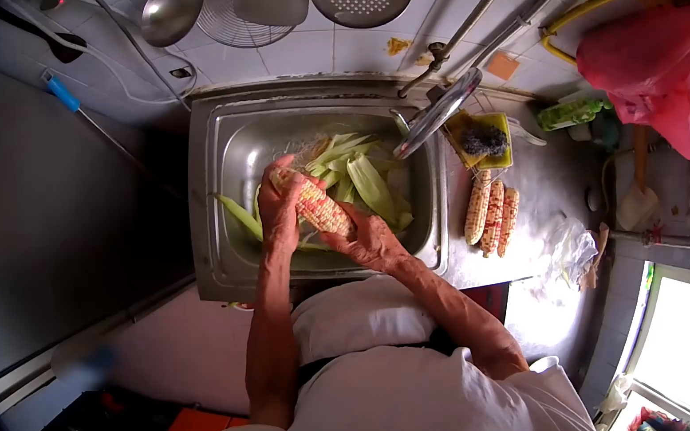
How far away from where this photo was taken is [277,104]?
611mm

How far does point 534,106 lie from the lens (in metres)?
0.659

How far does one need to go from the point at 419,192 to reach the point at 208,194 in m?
0.555

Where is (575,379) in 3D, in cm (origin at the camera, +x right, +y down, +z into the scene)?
(101.5, 75.7, 71.2)

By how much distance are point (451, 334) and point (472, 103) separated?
1.518 ft

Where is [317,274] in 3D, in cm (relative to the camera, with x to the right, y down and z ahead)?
(-6.9, 14.5, 65.8)

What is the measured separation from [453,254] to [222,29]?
2.254 feet

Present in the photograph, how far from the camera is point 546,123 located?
2.064 feet

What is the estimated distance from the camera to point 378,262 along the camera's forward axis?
0.412m

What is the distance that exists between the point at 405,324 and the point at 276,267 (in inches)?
8.55

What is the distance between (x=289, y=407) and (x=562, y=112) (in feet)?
3.000

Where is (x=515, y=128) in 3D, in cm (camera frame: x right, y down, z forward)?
(46.9, -24.0, 62.2)

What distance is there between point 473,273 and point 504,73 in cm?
51.0

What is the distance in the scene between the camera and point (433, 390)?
225 mm

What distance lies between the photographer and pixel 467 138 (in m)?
0.462

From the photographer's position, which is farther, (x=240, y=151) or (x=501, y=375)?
(x=240, y=151)

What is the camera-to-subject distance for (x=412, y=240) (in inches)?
27.92

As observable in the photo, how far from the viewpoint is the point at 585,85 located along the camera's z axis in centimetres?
43.0

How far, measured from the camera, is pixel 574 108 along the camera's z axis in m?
0.491
